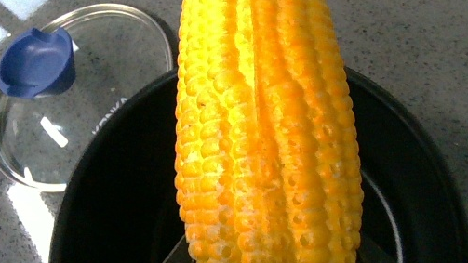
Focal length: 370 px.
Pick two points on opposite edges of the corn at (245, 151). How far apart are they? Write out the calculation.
Actual span ≈ 4.2 cm
Edges: (175, 151), (358, 151)
Span in the image = 358 − 175 = 183 px
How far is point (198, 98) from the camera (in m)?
0.085
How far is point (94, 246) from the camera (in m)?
0.167
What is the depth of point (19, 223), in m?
0.258
